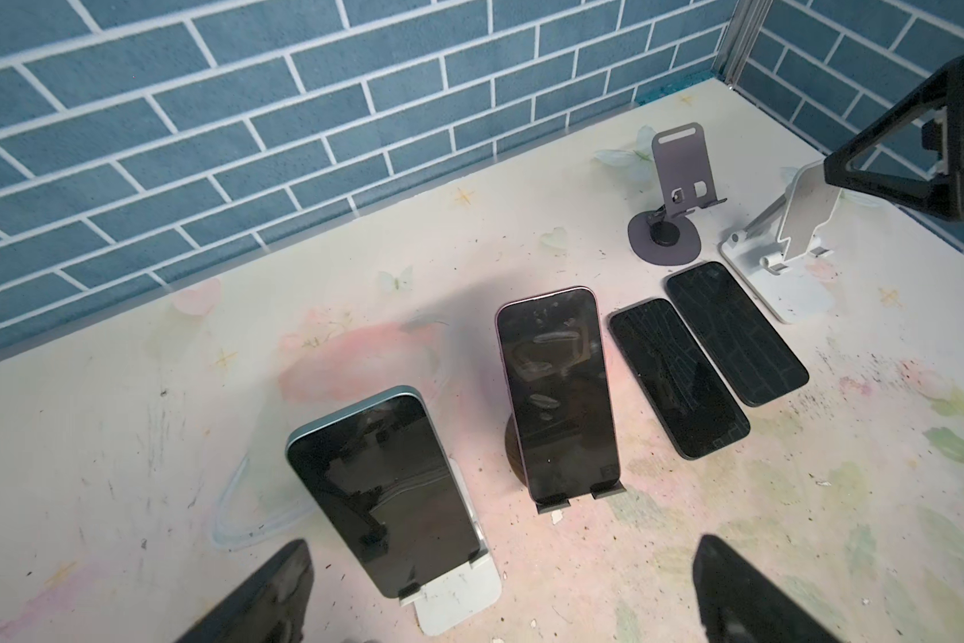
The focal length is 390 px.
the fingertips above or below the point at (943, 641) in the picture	above
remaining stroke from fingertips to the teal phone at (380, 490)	9 cm
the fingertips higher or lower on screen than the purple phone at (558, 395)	lower
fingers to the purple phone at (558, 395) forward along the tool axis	16 cm
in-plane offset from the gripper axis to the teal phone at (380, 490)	left 7 cm and down 9 cm
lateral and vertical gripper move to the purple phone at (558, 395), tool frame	right 4 cm and down 8 cm
